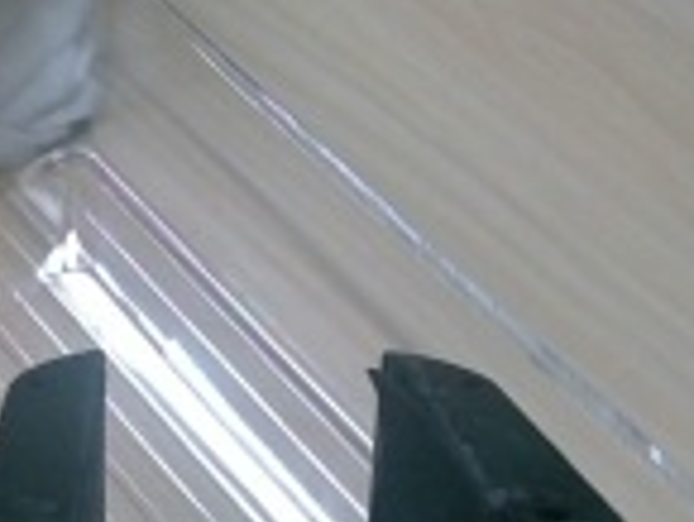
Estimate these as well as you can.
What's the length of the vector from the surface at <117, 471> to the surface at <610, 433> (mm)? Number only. 139
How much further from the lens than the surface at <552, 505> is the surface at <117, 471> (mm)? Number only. 188
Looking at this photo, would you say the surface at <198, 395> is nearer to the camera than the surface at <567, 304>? yes
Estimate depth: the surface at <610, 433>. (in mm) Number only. 308
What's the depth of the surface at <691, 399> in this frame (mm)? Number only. 320
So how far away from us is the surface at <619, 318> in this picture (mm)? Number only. 332
